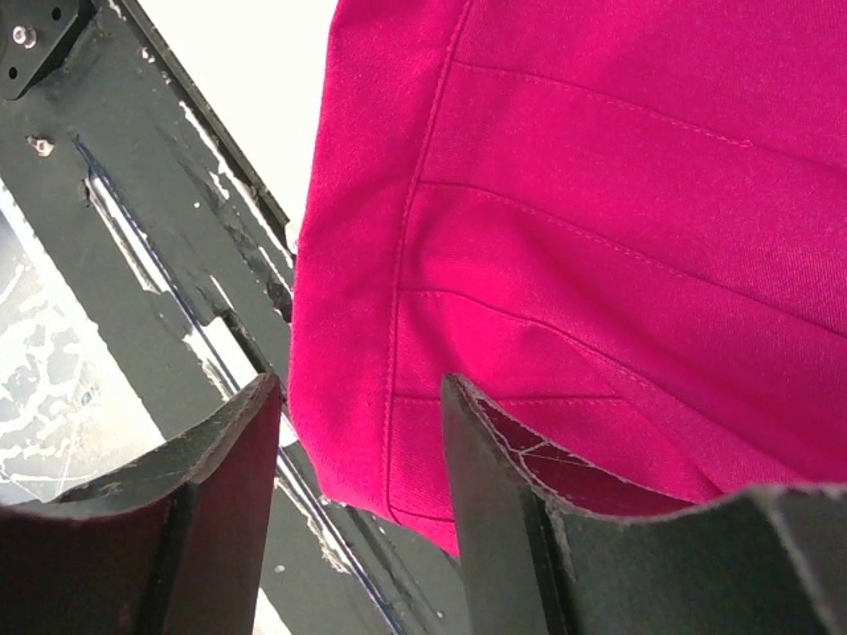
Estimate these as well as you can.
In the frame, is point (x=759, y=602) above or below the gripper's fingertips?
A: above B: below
B
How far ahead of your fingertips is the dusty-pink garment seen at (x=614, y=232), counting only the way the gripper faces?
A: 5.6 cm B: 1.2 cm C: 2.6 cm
A
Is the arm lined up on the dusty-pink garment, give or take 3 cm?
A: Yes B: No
B
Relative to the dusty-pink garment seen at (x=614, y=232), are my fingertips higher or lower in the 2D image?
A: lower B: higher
A
